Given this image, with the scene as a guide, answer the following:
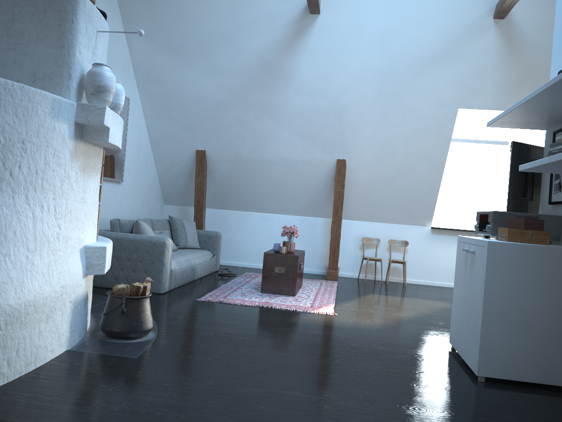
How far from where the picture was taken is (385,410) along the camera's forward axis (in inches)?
102

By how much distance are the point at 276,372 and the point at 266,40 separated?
4707mm

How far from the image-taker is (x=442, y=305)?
6.08m

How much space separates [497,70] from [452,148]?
7816 millimetres

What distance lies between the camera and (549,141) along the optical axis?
391 cm

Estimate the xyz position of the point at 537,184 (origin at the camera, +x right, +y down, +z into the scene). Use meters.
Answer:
(2.11, -0.22, 4.05)

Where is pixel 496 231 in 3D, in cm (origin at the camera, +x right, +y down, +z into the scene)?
(156, 15, 356)

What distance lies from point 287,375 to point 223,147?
5.13m

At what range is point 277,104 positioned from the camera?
7.03m

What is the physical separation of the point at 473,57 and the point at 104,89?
4.78m

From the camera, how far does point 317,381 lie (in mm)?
2942

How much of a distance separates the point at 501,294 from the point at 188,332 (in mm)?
2290

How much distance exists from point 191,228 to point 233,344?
153 inches

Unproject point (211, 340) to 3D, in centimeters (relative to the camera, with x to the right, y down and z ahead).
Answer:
(-52, 96, 366)

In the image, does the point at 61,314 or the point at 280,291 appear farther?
the point at 280,291

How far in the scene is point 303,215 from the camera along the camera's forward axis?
27.2ft

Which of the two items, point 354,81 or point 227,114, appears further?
point 227,114

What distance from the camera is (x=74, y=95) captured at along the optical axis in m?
3.19

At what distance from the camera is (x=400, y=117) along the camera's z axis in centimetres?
686

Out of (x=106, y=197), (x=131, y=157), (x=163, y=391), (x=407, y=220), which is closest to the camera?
(x=163, y=391)

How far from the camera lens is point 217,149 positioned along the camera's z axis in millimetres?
7701

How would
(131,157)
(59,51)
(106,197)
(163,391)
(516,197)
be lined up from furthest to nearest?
(131,157) → (106,197) → (516,197) → (59,51) → (163,391)

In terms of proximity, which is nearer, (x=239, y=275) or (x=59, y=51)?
(x=59, y=51)
